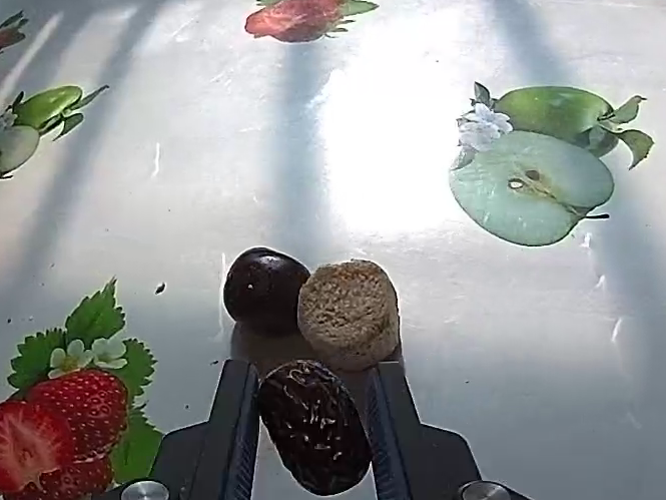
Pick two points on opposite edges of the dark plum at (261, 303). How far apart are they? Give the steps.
Physical span ≈ 2.6 cm
Opposite edges: (256, 333), (272, 250)
Span in the image = √((272 - 256)² + (333 - 250)²) = 85 px
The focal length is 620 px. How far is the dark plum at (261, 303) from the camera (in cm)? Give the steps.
Depth = focal length · physical span / span in the image = 620 · 2.6 / 85 = 19.0 cm
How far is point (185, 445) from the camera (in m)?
0.09
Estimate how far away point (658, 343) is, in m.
0.15
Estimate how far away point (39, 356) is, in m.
0.20
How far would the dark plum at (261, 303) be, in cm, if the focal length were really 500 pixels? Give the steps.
Depth = focal length · physical span / span in the image = 500 · 2.6 / 85 = 15.3 cm
